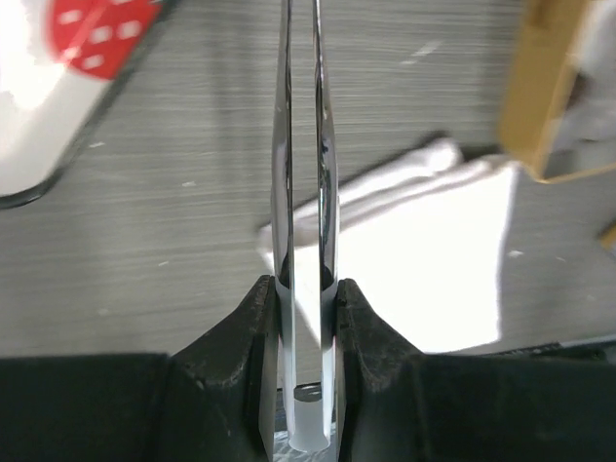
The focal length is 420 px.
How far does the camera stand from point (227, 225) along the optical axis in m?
0.30

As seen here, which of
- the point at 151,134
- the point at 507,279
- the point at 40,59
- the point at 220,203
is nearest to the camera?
the point at 40,59

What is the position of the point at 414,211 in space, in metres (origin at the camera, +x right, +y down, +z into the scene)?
(0.076, -0.013, 0.299)

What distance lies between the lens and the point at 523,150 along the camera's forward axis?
0.868ft

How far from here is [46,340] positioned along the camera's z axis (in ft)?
1.10

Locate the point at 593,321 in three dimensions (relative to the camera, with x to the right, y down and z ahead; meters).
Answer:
(0.380, 0.120, 0.552)

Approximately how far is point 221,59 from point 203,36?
0.048ft

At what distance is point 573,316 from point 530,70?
405mm

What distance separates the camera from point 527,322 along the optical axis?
0.51 meters

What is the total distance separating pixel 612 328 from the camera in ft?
1.91

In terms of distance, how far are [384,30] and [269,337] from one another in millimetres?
199

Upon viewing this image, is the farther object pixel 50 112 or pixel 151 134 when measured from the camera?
pixel 151 134

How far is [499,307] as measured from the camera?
0.47 meters

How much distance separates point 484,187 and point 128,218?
0.24 m

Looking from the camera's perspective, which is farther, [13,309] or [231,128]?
[13,309]

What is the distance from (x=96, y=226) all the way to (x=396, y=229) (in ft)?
0.67

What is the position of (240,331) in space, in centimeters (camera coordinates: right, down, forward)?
(-1.5, 2.2, 9.3)

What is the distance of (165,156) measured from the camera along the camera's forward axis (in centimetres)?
25.1

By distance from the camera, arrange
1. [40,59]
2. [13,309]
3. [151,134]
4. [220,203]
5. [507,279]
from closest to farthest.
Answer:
[40,59] → [151,134] → [220,203] → [13,309] → [507,279]

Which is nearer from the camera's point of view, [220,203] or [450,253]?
[220,203]

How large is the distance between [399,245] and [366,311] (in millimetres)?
217

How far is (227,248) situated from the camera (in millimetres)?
312

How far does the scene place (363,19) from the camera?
0.22 m
